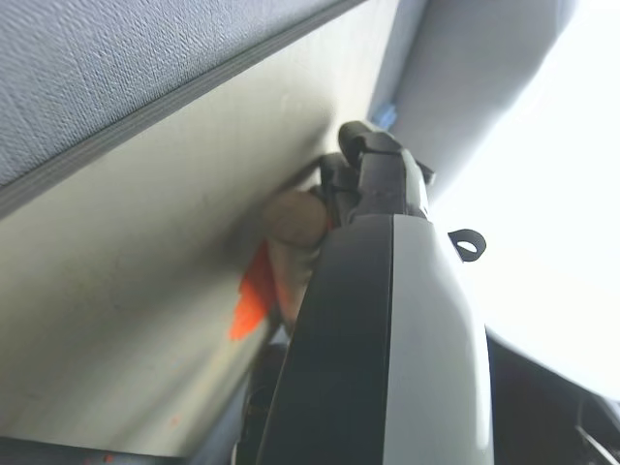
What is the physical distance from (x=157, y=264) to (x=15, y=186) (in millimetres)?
47

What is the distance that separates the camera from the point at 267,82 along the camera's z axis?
105 millimetres

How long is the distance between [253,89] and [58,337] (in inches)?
3.43

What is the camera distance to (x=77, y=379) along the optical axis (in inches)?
3.64

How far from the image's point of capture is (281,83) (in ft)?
0.368

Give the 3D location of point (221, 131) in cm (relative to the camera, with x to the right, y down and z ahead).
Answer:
(-3.3, -3.5, 9.7)

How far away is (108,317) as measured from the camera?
0.093 metres

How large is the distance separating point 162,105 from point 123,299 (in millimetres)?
57

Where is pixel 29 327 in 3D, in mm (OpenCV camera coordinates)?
(-67, 18, 70)

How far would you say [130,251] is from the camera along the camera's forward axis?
8.7 centimetres

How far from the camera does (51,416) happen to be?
0.294 feet

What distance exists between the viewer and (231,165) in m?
0.110

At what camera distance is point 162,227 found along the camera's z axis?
0.309ft

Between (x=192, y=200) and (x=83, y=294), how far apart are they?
0.127 ft

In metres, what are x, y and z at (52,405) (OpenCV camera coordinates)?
(-0.079, 0.045, 0.088)

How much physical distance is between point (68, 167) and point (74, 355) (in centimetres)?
5.5

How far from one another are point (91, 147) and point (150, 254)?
0.123 ft

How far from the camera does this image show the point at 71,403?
95 mm
